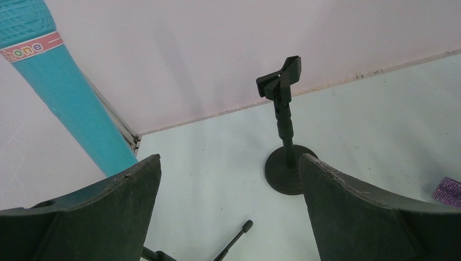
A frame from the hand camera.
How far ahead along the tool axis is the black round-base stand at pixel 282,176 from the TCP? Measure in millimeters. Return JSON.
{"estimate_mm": 141}

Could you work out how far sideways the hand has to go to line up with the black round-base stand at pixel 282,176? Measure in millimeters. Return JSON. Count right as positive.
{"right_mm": 98}

